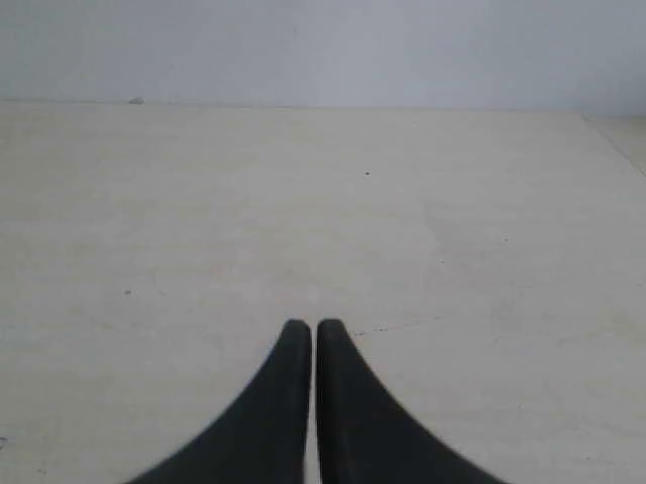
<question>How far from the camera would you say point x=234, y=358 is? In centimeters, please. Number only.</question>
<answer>30.9</answer>
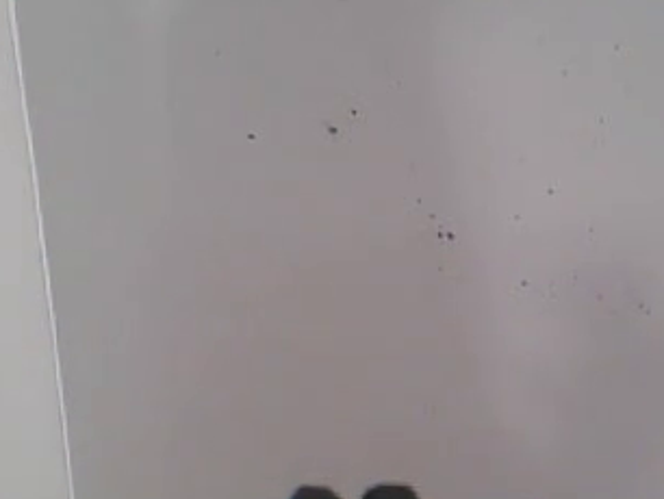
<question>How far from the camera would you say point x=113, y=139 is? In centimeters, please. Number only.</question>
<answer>94.8</answer>
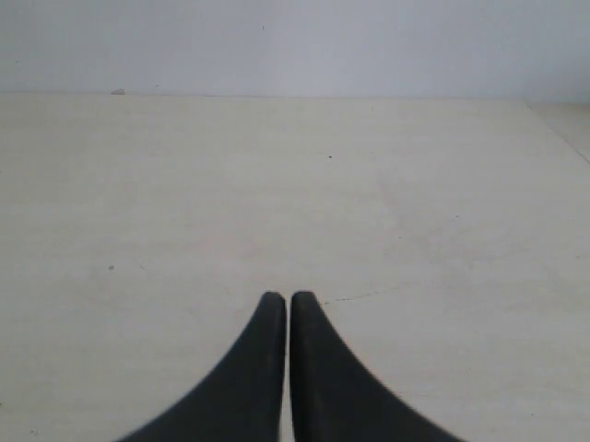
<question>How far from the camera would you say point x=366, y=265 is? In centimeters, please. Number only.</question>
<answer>36.2</answer>
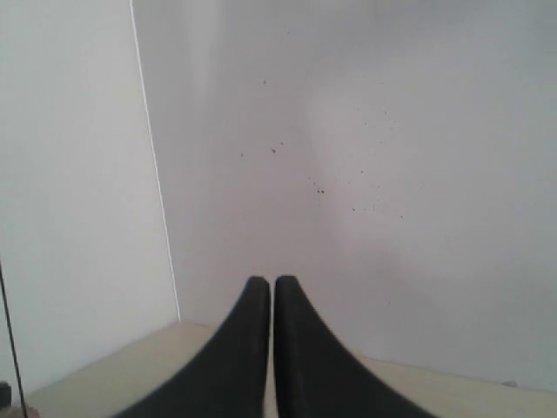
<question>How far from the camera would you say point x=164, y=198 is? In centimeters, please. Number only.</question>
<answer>101.9</answer>
